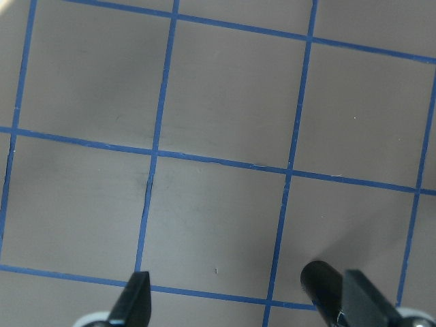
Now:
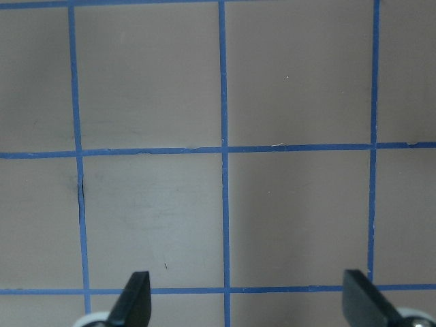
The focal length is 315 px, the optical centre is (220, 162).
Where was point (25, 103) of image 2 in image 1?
[112, 97]
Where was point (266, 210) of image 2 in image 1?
[316, 232]
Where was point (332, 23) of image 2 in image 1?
[399, 79]
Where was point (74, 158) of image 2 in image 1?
[149, 156]
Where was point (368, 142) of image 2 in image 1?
[414, 187]
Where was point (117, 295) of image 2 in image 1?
[164, 293]
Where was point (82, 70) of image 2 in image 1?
[173, 77]
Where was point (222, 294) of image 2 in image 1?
[263, 306]
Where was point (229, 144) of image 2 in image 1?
[294, 168]
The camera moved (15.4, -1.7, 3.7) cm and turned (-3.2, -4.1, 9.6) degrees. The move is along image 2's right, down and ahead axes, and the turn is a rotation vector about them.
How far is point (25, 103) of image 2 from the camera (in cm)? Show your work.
In image 1: (112, 97)
Lens distortion: small
Corrected for the turn = (112, 97) rotated by (3.2, 4.1, -9.6) degrees = (125, 97)
Parallax in x = 125 - 25 = 100 px
Pixels from centre = 125 - 220 = -95 px
Depth = (focal length * move right - pixels from centre * move ahead) / parallax = (315 * 15.4 - (-95) * 3.7) / 100 = (4851 - (-351.5)) / 100 = 5202.5 / 100 = 52.0 cm
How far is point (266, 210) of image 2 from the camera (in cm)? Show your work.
In image 1: (316, 232)
Lens distortion: small
Corrected for the turn = (316, 232) rotated by (3.2, 4.1, -9.6) degrees = (349, 196)
Parallax in x = 349 - 266 = 83 px
Pixels from centre = 349 - 220 = 129 px
Depth = (focal length * move right - pixels from centre * move ahead) / parallax = (315 * 15.4 - 129 * 3.7) / 83 = (4851 - 477.3) / 83 = 4373.7 / 83 = 52.7 cm
